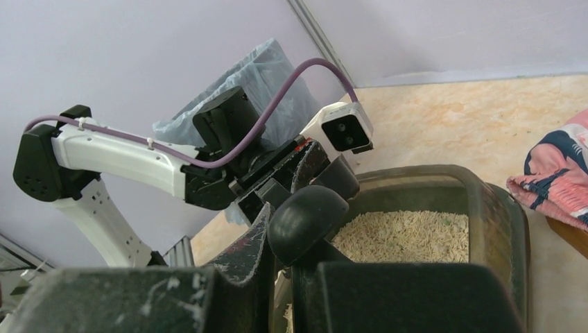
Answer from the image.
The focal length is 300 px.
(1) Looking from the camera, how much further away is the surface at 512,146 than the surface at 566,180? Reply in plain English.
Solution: 15.2 cm farther.
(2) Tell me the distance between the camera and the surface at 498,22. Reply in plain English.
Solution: Its depth is about 52.4 cm.
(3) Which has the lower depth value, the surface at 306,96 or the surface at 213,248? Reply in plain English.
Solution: The nearer one is the surface at 306,96.
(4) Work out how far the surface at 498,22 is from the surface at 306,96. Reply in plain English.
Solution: Around 37.2 cm, point to point.
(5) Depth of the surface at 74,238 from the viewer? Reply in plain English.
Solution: It's roughly 81.5 cm from the lens.
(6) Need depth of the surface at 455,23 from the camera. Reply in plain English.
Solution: Depth: 58.8 cm.
